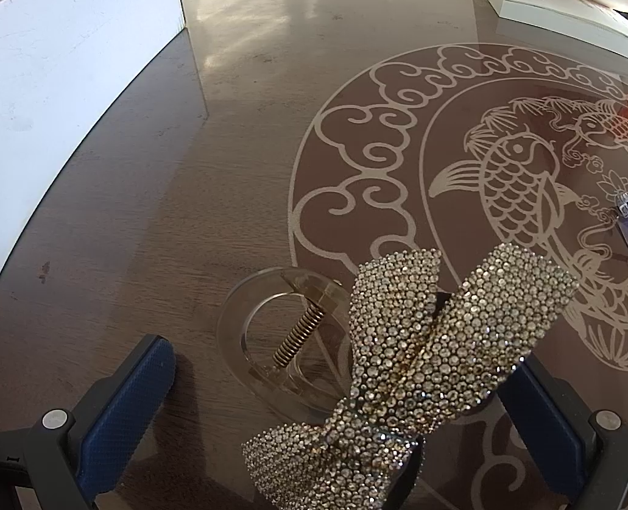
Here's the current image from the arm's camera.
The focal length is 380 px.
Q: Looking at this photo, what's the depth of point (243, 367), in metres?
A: 0.118
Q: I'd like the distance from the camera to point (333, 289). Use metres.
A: 0.131
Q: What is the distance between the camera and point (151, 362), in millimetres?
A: 95
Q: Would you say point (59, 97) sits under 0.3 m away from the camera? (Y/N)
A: Y.
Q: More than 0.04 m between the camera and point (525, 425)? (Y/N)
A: Y.
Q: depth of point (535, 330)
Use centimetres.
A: 6.5
